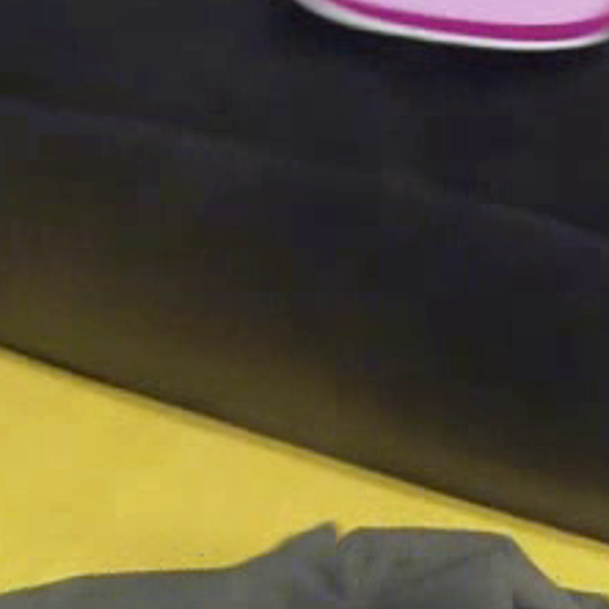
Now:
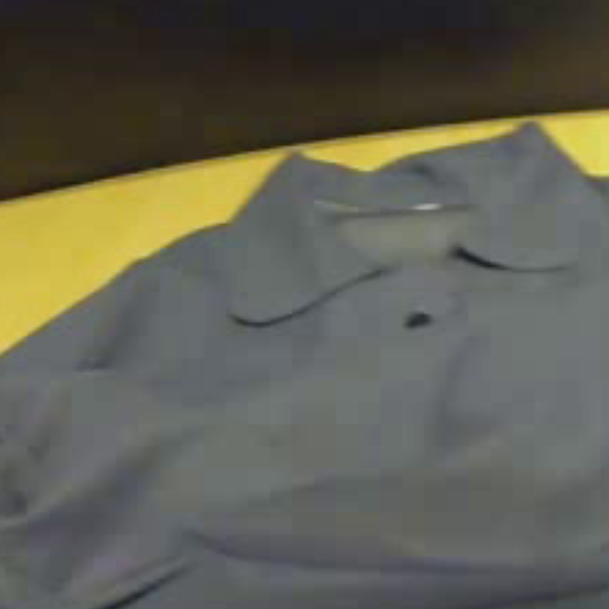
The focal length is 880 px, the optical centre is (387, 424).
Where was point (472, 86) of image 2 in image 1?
[562, 496]
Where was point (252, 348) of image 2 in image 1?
out of view
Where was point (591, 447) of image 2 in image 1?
out of view
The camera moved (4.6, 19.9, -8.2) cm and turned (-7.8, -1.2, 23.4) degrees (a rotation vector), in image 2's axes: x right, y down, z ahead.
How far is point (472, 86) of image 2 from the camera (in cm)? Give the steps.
Match in image 1: (562, 496)
Lens distortion: too large to triangulate
Depth ≈ 55.5 cm
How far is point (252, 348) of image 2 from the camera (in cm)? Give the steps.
Match in image 1: out of view, so can't triangulate
Depth ≈ 47.2 cm
